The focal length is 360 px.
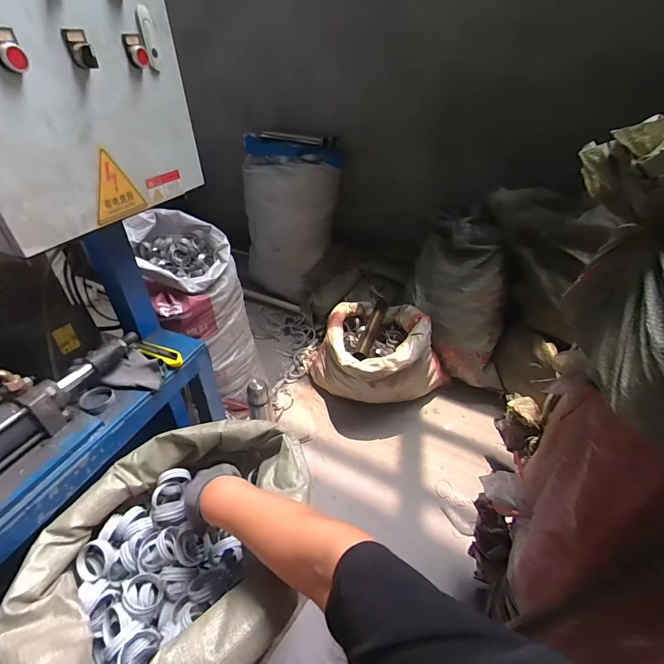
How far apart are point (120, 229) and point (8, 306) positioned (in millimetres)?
273

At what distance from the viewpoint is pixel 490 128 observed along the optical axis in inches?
52.73

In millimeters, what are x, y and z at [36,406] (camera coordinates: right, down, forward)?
(-492, 123, 606)

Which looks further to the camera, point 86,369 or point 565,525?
point 86,369

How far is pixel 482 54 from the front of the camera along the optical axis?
140.6cm

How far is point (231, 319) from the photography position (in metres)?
1.228

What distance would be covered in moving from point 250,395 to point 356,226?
1072 millimetres

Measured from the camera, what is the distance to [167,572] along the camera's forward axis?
0.601m

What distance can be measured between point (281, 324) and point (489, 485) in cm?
129.2

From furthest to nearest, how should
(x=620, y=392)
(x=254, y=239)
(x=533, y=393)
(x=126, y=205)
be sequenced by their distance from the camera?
1. (x=254, y=239)
2. (x=533, y=393)
3. (x=126, y=205)
4. (x=620, y=392)

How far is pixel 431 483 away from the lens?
46.36 inches

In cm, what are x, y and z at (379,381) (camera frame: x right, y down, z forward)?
(15.7, 16.6, 121.4)

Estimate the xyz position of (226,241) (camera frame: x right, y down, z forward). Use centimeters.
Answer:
(-34.6, -29.6, 118.8)

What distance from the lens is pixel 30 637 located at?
0.500 meters

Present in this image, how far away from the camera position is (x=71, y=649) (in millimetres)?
490

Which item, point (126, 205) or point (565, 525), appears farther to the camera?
point (126, 205)

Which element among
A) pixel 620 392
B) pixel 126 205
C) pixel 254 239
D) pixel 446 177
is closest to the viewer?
pixel 620 392

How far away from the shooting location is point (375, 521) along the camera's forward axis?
1.090 meters

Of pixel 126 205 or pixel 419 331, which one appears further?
pixel 419 331

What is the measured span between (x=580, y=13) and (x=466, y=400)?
127.3cm

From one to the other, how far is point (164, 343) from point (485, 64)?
5.069 feet

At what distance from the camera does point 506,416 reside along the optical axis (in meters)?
1.136

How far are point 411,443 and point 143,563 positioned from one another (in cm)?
89.1
